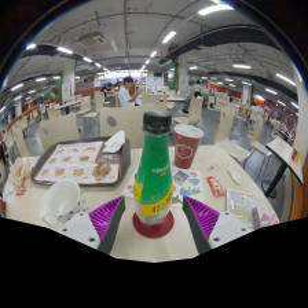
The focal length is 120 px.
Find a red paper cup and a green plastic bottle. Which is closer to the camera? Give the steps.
Red paper cup: at (187, 145), depth ≈ 33.0 cm
Green plastic bottle: at (153, 162), depth ≈ 12.0 cm
Compare the depths: 12.0 < 33.0
Closer to the camera: green plastic bottle
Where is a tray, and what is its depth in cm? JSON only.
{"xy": [76, 162], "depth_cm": 36.2}
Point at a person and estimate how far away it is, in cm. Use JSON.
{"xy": [128, 94], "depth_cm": 209.5}
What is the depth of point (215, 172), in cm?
37.3
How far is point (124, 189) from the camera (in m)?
0.302
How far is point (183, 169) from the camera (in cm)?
38.1
